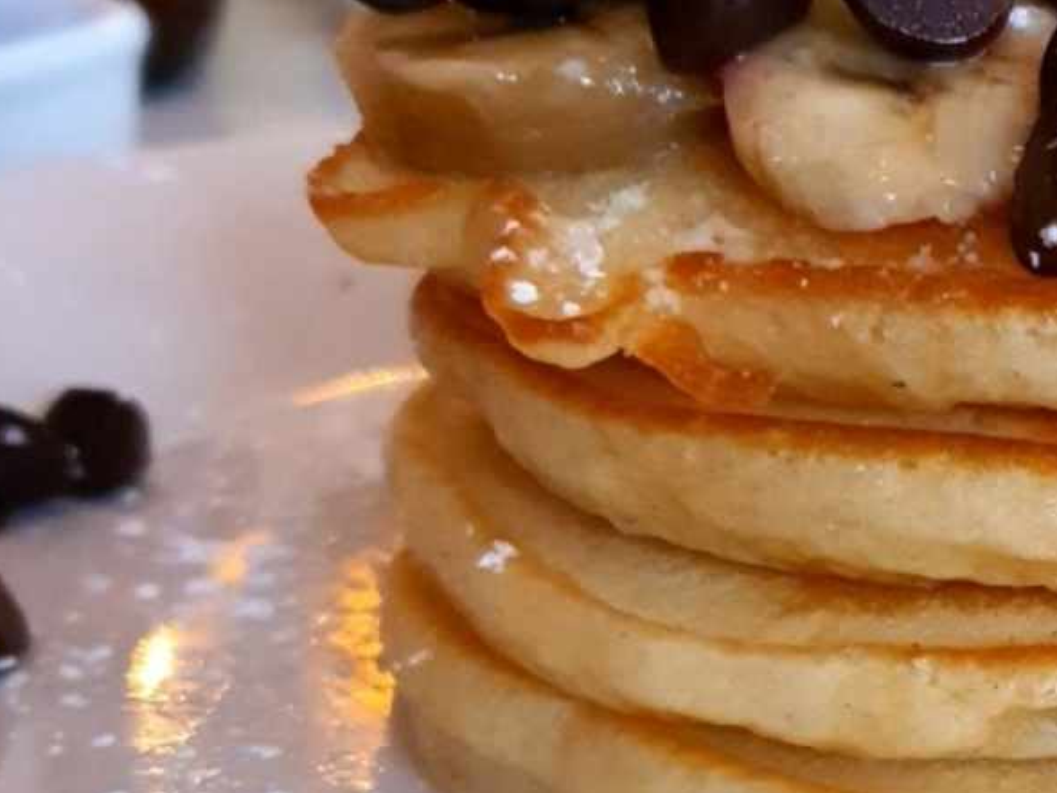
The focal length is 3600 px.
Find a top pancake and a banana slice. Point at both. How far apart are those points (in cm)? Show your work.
Top pancake: at (984, 329), depth ≈ 22.7 cm
Banana slice: at (513, 89), depth ≈ 23.7 cm
Offset in the image plane ≈ 3.5 cm
Depth offset = 23.7 − 22.7 = 1.0 cm
Distance = √(offset in the image plane² + depth offset²) = √(3.5² + 1.0²) = 3.6 cm
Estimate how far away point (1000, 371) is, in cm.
22.8
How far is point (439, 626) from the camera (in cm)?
25.5
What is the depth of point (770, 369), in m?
0.232
